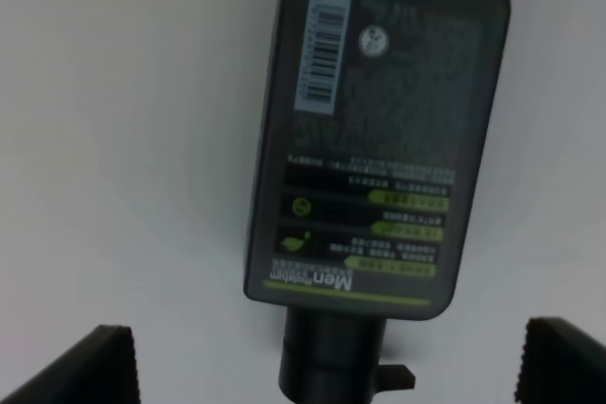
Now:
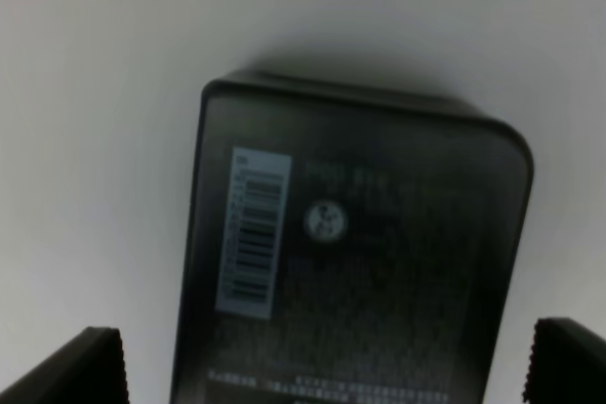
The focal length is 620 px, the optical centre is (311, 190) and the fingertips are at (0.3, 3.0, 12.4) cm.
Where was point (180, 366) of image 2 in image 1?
[265, 154]
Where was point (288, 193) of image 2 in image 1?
[348, 21]
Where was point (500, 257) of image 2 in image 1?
[490, 69]
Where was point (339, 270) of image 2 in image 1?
[382, 78]
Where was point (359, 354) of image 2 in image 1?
[394, 140]
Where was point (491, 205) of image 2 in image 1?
[484, 31]
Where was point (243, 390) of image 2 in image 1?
[313, 169]
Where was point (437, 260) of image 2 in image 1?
[448, 71]
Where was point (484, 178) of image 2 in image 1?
[479, 12]
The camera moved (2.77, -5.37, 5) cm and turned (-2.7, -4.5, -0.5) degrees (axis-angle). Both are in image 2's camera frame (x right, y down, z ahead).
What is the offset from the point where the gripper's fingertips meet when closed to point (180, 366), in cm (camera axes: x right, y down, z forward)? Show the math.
Same point in image 1: (265, 154)
Lens distortion: small
Without the rotation = (265, 154) rotated by (2.7, 4.5, 0.5) degrees = (314, 125)
Shift in y = 125 - 366 = -241 px
Pixels from centre = 125 - 190 = -65 px
Depth = (focal length * move down - pixels from centre * move ahead) / shift = (620 * (-5.37) - (-65) * 5) / (-241) = (-3329.4 - (-325)) / (-241) = -3004.4 / (-241) = 12.5 cm
Right of the camera = (x - centre x) * depth / focal length = (180 - 311) * 12.5 / 620 = -2.6 cm
Down from the camera = (y - centre y) * depth / focal length = (366 - 190) * 12.5 / 620 = 3.5 cm
Offset = (right, down, depth) - fingertips = (-2.6, 3.5, 12.5) - (0.3, 3.0, 12.4) = (-2.9, 0.5, 0.1) cm
Between the fingers? maybe
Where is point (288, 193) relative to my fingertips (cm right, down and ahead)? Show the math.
Same point in image 1: (348, 21)
Lens distortion: small
Without the rotation = (348, 21) rotated by (2.7, 4.5, 0.5) degrees = (400, -12)
Shift in y = -12 - 193 = -205 px
Pixels from centre = -12 - 190 = -202 px
Depth = (focal length * move down - pixels from centre * move ahead) / shift = (620 * (-5.37) - (-202) * 5) / (-205) = (-3329.4 - (-1010)) / (-205) = -2319.4 / (-205) = 11.3 cm
Right of the camera = (x - centre x) * depth / focal length = (288 - 311) * 11.3 / 620 = -0.4 cm
Down from the camera = (y - centre y) * depth / focal length = (193 - 190) * 11.3 / 620 = 0.1 cm
Offset = (right, down, depth) - fingertips = (-0.4, 0.1, 11.3) - (0.3, 3.0, 12.4) = (-0.7, -2.9, -1.1) cm
Between the fingers? no
